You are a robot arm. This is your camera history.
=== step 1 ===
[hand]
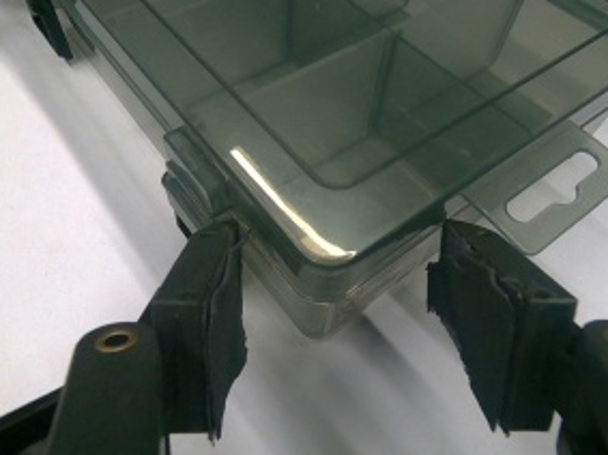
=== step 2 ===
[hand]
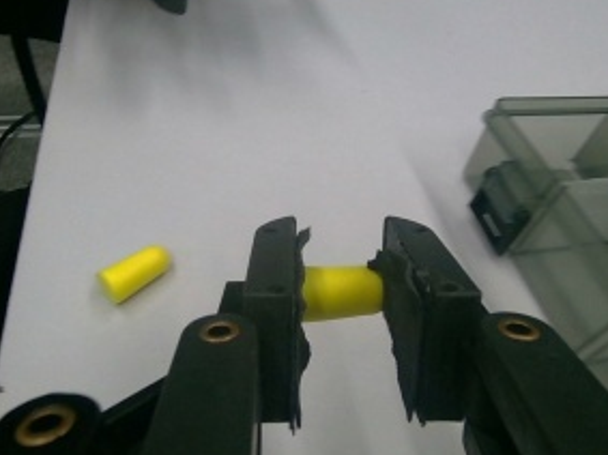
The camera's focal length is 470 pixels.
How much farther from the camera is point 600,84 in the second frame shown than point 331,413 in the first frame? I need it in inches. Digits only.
7
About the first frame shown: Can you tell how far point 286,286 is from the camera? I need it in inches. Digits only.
4
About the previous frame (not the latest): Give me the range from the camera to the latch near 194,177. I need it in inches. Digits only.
4
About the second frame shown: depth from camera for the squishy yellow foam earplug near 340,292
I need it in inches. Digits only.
4
